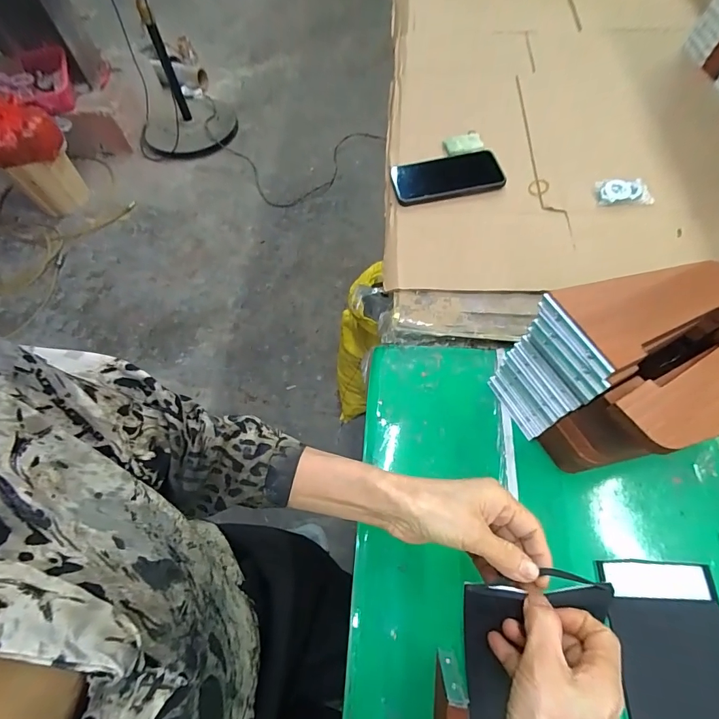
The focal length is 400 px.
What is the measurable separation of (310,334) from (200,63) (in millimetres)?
1905

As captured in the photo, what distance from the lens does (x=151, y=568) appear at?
0.699ft

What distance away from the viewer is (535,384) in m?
0.39

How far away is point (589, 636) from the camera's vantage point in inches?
10.10

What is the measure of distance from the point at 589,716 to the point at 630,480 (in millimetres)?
263

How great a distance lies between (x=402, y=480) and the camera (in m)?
0.29

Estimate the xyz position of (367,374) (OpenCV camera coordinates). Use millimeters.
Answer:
(9, 19, 499)

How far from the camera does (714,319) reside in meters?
0.32

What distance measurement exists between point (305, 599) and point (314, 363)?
2.664 ft

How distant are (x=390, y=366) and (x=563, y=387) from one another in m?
0.20

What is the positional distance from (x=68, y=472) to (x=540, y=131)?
1.08 meters

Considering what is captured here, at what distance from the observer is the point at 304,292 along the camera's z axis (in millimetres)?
1416

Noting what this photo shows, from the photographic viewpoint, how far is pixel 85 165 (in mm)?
1746

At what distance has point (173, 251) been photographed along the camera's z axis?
1.51m

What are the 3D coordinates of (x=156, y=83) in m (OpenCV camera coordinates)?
(-0.905, -1.229, 1.789)

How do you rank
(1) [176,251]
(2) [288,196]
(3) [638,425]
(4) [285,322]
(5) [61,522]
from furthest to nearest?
1. (2) [288,196]
2. (1) [176,251]
3. (4) [285,322]
4. (3) [638,425]
5. (5) [61,522]

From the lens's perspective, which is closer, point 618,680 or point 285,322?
point 618,680

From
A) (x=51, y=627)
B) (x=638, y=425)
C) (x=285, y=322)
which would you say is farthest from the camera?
(x=285, y=322)

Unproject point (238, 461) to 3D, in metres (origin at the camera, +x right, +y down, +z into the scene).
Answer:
(-0.096, 0.081, 0.319)

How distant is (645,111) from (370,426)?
909 mm

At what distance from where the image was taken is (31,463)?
0.642 ft

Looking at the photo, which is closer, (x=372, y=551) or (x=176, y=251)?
(x=372, y=551)
